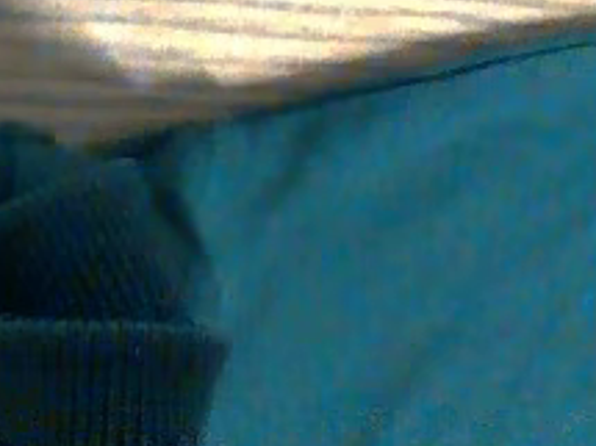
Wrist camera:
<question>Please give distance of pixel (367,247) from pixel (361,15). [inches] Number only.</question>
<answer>2.2</answer>
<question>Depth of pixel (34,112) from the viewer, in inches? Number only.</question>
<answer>7.1</answer>
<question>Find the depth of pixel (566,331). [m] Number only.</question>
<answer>0.269</answer>
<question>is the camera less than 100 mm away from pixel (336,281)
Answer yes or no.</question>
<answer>no</answer>
